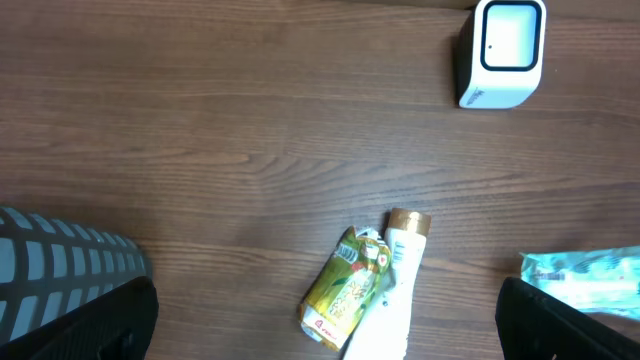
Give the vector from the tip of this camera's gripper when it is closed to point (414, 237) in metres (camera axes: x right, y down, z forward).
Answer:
(0.107, 0.031, 0.277)

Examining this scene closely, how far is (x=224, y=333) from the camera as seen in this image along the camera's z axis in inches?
15.47

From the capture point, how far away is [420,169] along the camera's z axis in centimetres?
44.0

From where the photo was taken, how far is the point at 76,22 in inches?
18.92

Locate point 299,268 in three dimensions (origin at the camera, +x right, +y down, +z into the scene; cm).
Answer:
(-2.9, 11.0, 41.0)

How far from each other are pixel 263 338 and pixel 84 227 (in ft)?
0.757

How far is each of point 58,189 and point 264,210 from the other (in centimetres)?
27.7

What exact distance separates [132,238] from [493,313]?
0.440 metres

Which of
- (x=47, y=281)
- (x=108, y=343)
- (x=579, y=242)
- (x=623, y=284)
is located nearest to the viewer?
(x=108, y=343)

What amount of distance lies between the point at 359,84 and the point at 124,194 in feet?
1.161

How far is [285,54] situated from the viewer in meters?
0.474

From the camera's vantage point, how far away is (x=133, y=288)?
84mm

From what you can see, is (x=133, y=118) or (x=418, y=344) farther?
(x=133, y=118)

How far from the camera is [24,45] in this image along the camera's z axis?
47.2cm

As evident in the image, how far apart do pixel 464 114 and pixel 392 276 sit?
0.253m

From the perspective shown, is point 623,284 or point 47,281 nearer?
point 47,281

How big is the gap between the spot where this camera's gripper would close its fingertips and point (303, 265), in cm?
32.4

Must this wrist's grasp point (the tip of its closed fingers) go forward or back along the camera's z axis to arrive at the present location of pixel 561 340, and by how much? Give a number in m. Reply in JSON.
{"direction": "back", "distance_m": 0.030}

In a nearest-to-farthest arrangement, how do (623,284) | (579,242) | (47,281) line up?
(47,281) < (623,284) < (579,242)

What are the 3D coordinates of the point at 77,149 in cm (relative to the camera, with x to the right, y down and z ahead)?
(-33.4, -4.4, 43.9)

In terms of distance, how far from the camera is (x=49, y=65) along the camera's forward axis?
0.466 metres

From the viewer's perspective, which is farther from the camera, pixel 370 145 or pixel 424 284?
pixel 370 145

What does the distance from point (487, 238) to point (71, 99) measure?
1.976 ft

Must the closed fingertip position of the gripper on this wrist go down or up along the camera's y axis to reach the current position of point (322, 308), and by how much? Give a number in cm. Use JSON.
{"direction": "down", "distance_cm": 10.7}

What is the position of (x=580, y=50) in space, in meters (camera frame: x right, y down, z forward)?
(0.388, -0.196, 0.482)

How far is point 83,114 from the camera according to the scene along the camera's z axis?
450mm

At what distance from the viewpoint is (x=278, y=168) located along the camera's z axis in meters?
0.437
